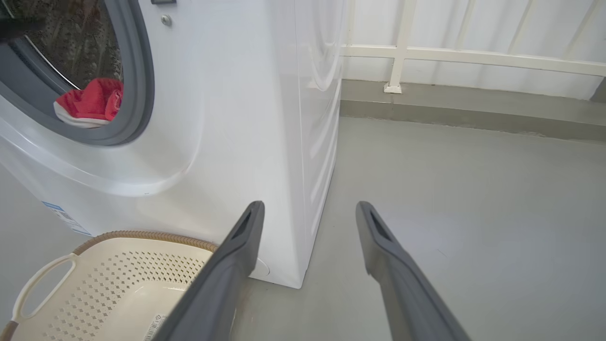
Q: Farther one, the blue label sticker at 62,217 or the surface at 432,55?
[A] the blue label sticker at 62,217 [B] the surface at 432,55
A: B
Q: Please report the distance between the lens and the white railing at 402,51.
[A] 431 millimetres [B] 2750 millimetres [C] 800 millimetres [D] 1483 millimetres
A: C
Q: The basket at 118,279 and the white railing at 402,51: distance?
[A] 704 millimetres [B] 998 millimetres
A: B
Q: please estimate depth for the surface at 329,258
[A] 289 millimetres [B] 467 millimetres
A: B
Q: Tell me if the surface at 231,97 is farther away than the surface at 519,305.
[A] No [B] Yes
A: A
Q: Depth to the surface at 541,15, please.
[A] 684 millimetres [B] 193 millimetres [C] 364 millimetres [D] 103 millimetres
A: A
